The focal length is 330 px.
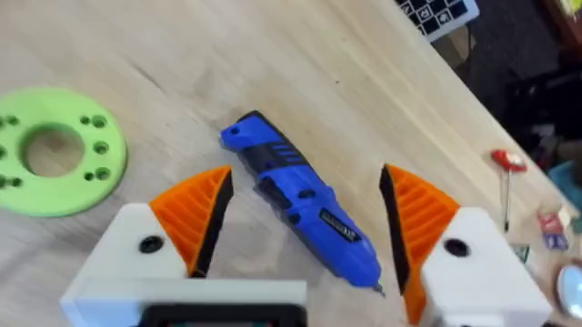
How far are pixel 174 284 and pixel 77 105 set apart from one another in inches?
7.07

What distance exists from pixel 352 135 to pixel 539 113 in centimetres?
219.2

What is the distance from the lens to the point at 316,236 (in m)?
0.300

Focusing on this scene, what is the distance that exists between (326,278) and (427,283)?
10.00 inches

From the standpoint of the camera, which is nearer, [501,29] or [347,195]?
[347,195]

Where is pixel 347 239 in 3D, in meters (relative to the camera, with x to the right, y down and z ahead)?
(0.049, 0.074, 0.306)

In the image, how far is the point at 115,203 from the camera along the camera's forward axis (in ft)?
0.847

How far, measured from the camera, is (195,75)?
0.304 metres

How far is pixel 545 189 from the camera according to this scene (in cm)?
57.2

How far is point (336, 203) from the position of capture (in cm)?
31.5

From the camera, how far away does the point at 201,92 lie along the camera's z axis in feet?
1.001

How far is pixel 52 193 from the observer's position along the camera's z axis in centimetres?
22.3

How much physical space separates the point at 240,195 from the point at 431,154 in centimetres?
27.5

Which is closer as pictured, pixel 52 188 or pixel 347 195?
pixel 52 188

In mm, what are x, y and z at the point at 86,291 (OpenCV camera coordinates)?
(-77, 49, 123)

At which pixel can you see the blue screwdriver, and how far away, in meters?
[305,204], 0.294 meters

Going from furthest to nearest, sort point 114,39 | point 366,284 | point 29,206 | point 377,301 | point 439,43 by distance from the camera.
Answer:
point 439,43
point 377,301
point 366,284
point 114,39
point 29,206

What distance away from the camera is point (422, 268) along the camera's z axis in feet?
0.335
